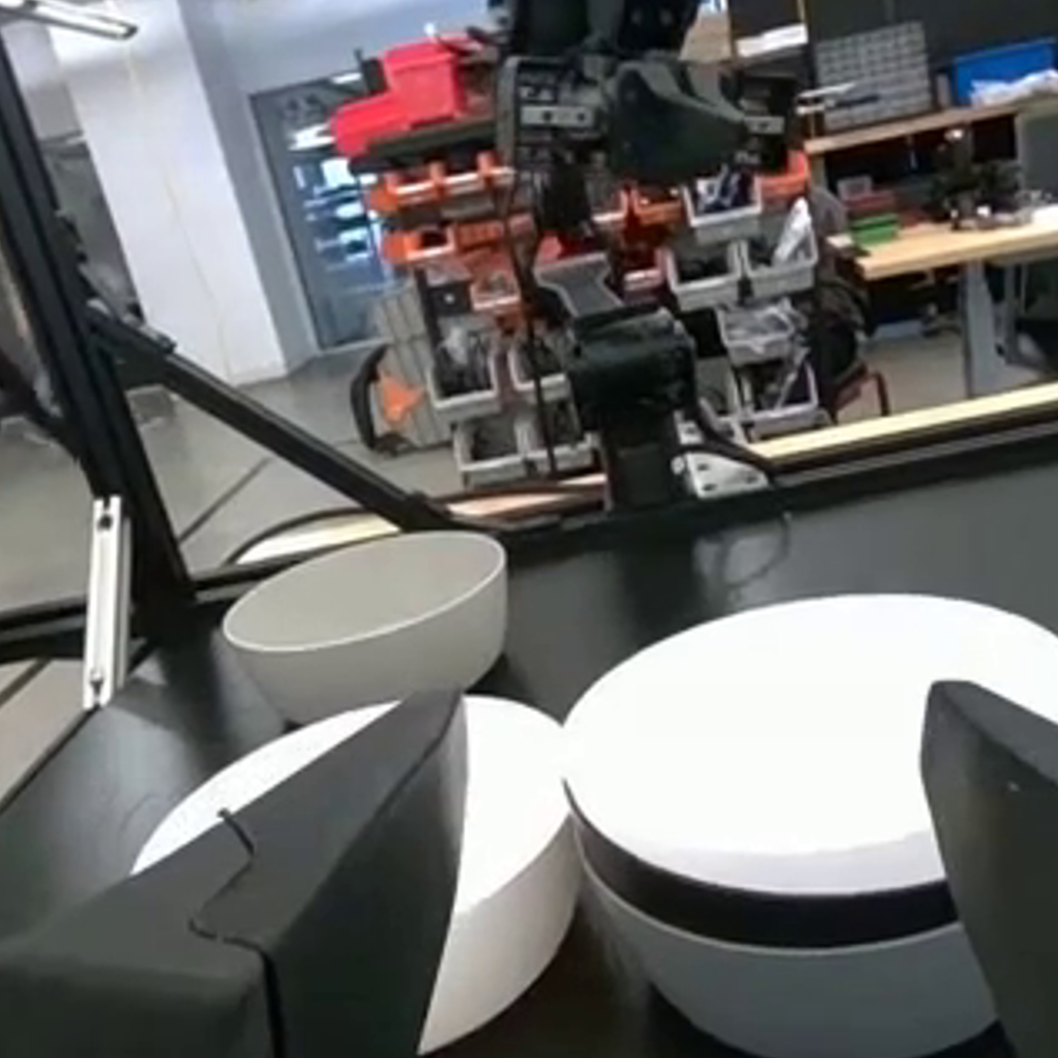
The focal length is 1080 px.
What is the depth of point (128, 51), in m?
5.09
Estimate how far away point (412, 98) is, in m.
2.62
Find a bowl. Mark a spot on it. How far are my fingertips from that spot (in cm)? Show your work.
Where the fingertips would meet: at (692, 727), depth ≈ 10.9 cm
Bowl: at (352, 659), depth ≈ 55.9 cm
Forward = object depth − fingertip depth = 55.9 − 10.9 = 45.0 cm
Right of the fingertips ≈ -13.3 cm
Down from the fingertips ≈ 4.1 cm
Distance = √(forward² + right² + down²) = √(45.0² + (-13.3)² + 4.1²) = 47.1 cm
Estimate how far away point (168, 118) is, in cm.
518.1
